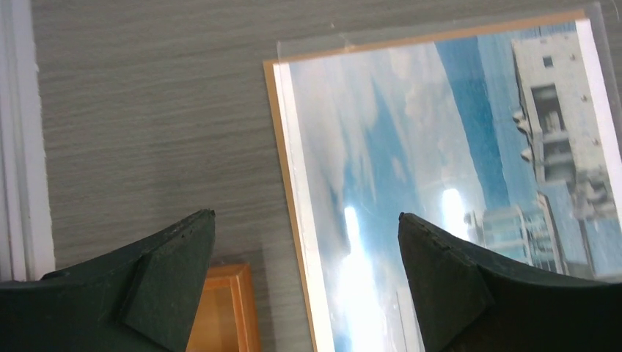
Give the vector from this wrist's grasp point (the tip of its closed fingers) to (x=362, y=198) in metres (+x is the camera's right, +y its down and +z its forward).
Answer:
(0.048, 0.000, 0.129)

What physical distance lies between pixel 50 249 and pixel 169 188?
0.378 feet

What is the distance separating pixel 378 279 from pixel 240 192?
5.56 inches

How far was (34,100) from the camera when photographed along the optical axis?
28.0 cm

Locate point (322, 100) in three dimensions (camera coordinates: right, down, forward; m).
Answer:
(0.010, -0.070, 0.284)

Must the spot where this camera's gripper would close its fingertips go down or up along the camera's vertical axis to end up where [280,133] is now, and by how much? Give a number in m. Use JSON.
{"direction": "up", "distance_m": 0.057}

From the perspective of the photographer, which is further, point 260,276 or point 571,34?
point 571,34

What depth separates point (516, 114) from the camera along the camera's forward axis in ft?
0.939

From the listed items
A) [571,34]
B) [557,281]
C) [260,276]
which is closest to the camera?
[557,281]

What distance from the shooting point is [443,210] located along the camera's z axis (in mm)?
279

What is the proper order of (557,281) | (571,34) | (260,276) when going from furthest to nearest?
(571,34)
(260,276)
(557,281)

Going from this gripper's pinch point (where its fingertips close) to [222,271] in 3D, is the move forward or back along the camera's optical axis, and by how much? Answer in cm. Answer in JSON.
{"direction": "forward", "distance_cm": 9.8}

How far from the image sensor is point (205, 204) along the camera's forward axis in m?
0.277

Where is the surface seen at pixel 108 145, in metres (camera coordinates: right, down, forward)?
(-0.179, -0.029, 0.278)

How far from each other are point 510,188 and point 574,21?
17.2 cm

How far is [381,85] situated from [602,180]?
0.218 meters

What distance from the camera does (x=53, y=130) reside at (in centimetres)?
27.8

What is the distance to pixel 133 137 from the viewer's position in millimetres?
279

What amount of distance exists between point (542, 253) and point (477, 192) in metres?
0.078

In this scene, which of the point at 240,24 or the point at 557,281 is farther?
the point at 240,24

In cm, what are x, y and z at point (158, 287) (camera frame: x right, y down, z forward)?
(-4.6, 3.3, 9.5)

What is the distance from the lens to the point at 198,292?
128 millimetres

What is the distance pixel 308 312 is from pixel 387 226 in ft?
0.329

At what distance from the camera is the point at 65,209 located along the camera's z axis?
27.3 centimetres

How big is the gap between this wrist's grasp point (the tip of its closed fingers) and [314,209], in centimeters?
12.8

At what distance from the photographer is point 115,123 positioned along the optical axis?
280mm
